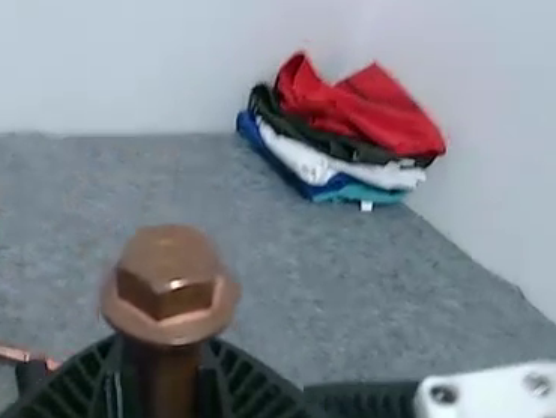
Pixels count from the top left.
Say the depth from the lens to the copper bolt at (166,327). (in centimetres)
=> Estimated at 10.5 cm.
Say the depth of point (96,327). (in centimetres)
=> Estimated at 41.9 cm.
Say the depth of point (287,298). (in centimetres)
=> Estimated at 53.6 cm.
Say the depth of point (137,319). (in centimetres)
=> Estimated at 10.5 cm.
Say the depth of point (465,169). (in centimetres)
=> Estimated at 73.7 cm.
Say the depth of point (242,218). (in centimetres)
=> Estimated at 61.2 cm.
